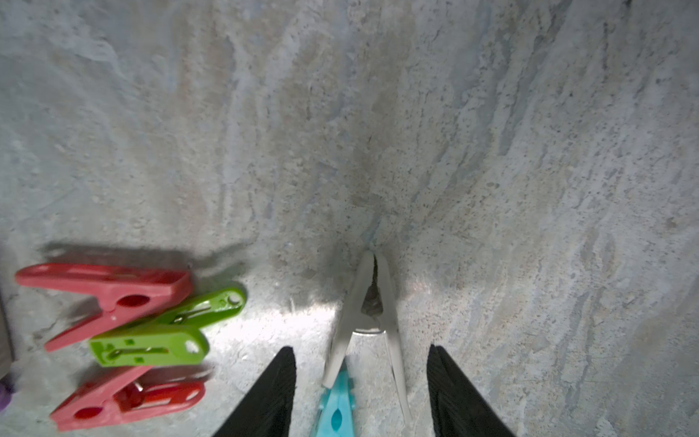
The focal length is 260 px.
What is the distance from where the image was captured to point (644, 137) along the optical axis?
0.112m

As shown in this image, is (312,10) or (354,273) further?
(354,273)

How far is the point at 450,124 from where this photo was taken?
0.342 feet

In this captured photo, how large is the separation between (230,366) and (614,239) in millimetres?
192

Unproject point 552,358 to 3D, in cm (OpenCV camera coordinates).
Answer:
(10.8, 6.9, 13.5)

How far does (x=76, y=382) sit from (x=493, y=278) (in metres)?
0.196

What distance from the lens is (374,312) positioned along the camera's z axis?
0.385 feet

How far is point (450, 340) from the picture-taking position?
127 millimetres

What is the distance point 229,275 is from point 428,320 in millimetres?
93

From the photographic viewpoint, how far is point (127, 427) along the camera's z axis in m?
0.125

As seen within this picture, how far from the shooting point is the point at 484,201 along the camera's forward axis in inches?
4.44

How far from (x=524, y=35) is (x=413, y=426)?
17.9 cm

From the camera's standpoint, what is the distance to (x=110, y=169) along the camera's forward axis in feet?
0.322

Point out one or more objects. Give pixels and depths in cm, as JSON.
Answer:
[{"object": "grey clothespin", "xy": [356, 307], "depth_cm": 11.4}]

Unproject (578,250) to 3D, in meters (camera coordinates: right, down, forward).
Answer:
(0.111, 0.014, 0.122)

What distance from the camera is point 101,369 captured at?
117mm
